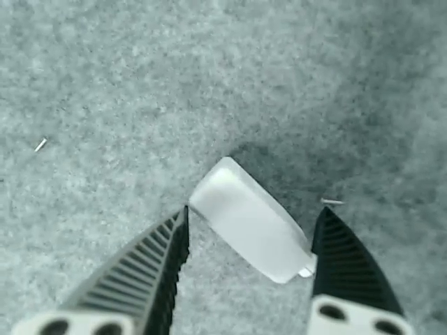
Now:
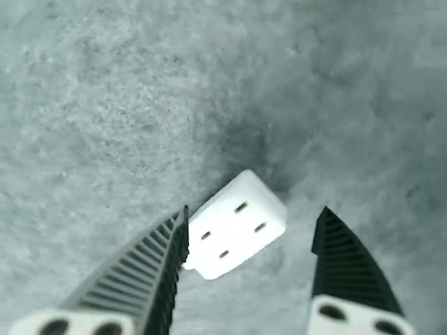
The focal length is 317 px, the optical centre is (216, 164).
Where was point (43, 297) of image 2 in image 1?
[78, 249]
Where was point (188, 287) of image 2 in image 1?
[254, 282]
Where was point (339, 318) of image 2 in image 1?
on the gripper
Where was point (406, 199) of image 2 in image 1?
out of view
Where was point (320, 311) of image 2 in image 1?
on the gripper
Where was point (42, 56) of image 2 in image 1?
out of view
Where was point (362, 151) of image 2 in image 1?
out of view
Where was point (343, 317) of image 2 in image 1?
on the gripper
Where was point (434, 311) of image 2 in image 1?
out of view
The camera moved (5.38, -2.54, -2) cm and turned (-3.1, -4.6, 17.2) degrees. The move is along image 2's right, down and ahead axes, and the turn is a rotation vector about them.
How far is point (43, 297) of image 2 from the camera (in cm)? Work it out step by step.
Match in image 1: (78, 249)
Lens distortion: small
Corrected for the turn = (78, 249) rotated by (3.1, 4.6, -17.2) degrees = (136, 261)
Shift in x = 136 - 43 = 93 px
Pixels from centre = 136 - 216 = -80 px
Depth = (focal length * move right - pixels from centre * move ahead) / shift = (317 * 5.38 - (-80) * (-2)) / 93 = (1705.46 - 160) / 93 = 1545.46 / 93 = 16.6 cm
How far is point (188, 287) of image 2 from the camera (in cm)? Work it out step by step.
Match in image 1: (254, 282)
Lens distortion: small
Corrected for the turn = (254, 282) rotated by (3.1, 4.6, -17.2) degrees = (310, 245)
Shift in x = 310 - 188 = 122 px
Pixels from centre = 310 - 216 = 94 px
Depth = (focal length * move right - pixels from centre * move ahead) / shift = (317 * 5.38 - 94 * (-2)) / 122 = (1705.46 - (-188)) / 122 = 1893.46 / 122 = 15.5 cm
